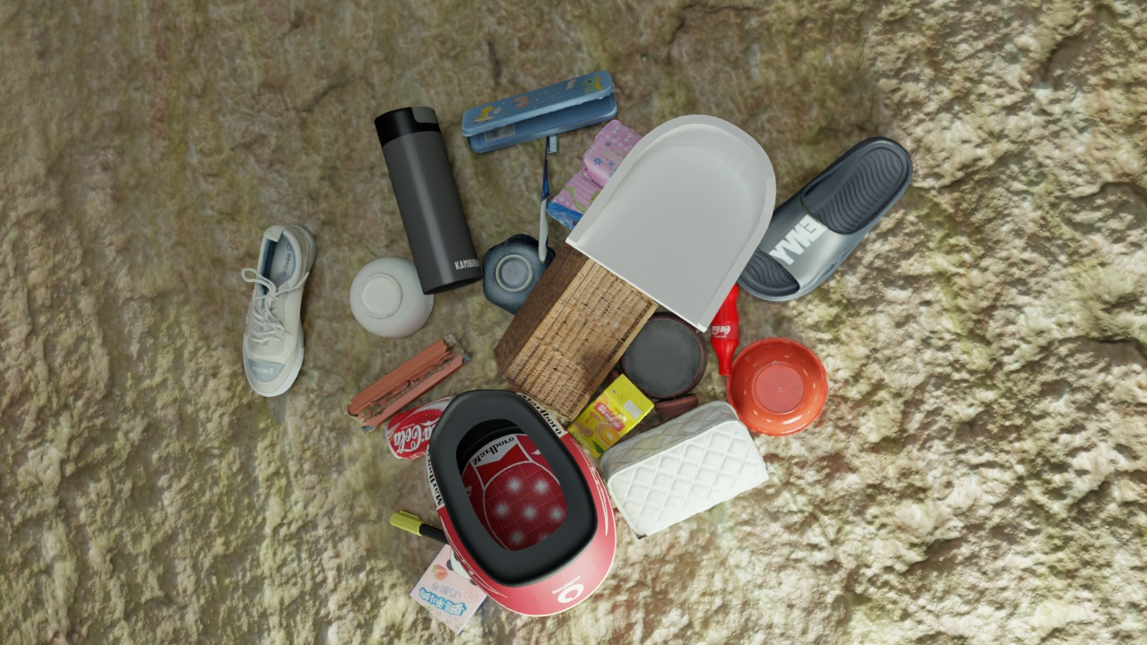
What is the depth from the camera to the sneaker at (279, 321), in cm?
112.3
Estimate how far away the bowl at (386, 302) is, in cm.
111.5
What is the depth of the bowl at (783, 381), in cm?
105.4
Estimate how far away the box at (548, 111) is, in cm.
108.5
